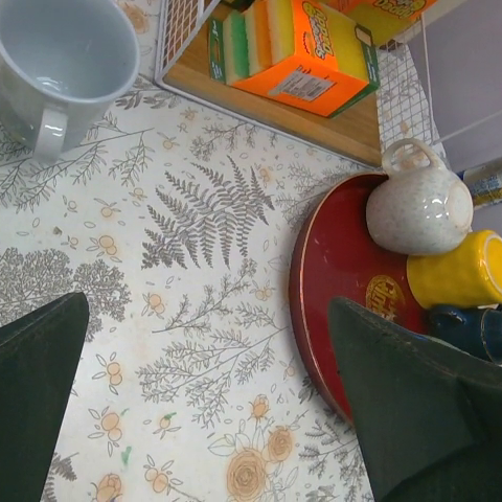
**Question:** Looking from the gripper camera, is the yellow cup @ (475, 274) or the white speckled mug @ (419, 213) the one farther from the fingertips?
**Answer:** yellow cup

**Question:** To come in line with the gripper, should the blue cup @ (488, 334) be moved right or left in this photo?
**Answer:** left

**Question:** When the white speckled mug is moved to the blue cup @ (488, 334), is the motion up or down in the image?
**Answer:** down

